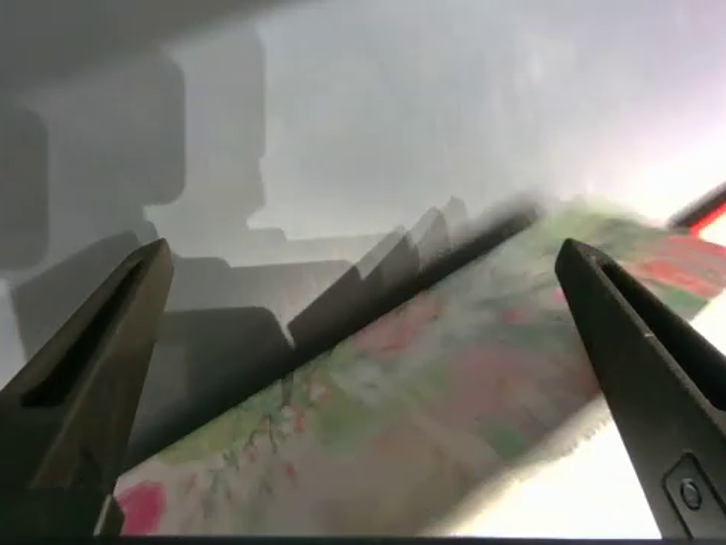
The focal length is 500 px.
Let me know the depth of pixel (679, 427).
roughly 0.088 m
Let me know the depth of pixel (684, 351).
roughly 0.097 m
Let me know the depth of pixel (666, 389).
roughly 0.092 m
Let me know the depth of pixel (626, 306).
roughly 0.104 m
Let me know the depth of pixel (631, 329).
roughly 0.102 m
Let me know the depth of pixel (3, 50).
roughly 0.134 m
